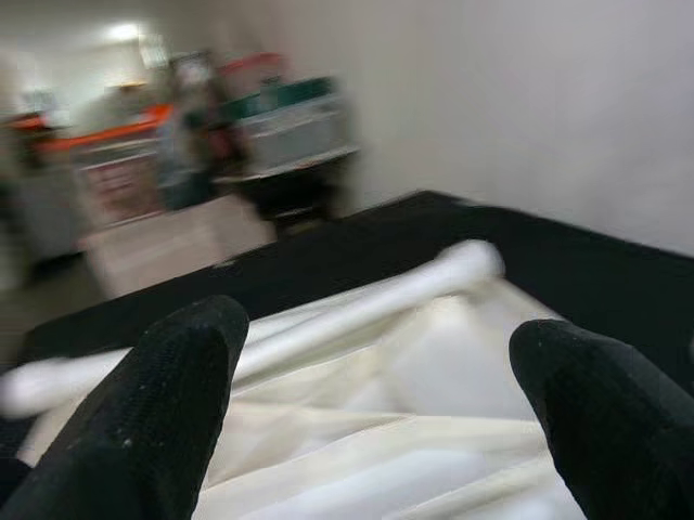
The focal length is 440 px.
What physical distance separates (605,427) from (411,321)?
0.400 metres

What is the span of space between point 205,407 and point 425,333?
0.405 metres

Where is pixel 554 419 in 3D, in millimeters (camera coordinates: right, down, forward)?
(39, 30, 82)

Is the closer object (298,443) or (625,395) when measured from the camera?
(625,395)

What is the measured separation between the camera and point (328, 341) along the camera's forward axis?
18.40 inches

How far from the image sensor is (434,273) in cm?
50.7

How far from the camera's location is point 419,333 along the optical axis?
0.461 metres

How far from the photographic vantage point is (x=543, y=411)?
86 mm

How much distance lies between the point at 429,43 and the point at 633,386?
0.891 meters

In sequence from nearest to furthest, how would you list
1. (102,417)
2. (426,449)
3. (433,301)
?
(102,417), (426,449), (433,301)

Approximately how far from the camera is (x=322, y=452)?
1.135 ft

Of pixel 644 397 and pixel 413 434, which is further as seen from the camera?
pixel 413 434

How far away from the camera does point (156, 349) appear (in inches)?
2.88

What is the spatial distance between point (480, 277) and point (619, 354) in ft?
1.442

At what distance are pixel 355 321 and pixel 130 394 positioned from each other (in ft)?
1.384

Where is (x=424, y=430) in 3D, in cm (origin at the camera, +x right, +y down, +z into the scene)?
(5.8, 13.3, 33.8)

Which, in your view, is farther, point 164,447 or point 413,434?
point 413,434

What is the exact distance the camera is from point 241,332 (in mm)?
97

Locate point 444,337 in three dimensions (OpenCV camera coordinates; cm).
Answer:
(9.9, 8.1, 45.7)

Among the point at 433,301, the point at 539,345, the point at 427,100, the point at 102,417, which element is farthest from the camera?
the point at 427,100

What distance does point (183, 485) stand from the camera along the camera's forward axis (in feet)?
0.220

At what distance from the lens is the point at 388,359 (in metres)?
0.445

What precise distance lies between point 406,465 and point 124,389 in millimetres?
295
